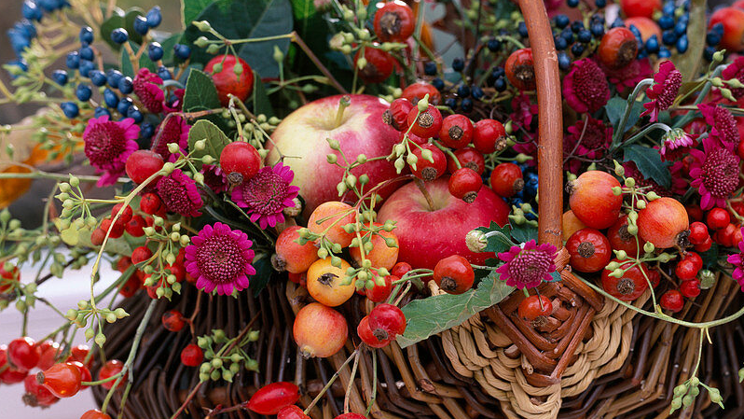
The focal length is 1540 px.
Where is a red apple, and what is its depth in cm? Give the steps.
Pixel: (439, 221)
Edges: (378, 221), (509, 213)
Apparent size = √((509 - 378)² + (221 - 213)²) = 131 px
True size ≈ 6.0 cm
Depth = focal length · true size / apparent size = 1540 · 6.0 / 131 = 70.5 cm
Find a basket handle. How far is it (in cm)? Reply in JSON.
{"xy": [538, 57], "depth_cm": 70.5}
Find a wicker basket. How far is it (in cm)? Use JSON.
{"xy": [513, 391], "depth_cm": 69.3}
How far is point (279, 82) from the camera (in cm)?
81.1
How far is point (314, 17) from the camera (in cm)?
81.3
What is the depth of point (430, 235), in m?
0.71
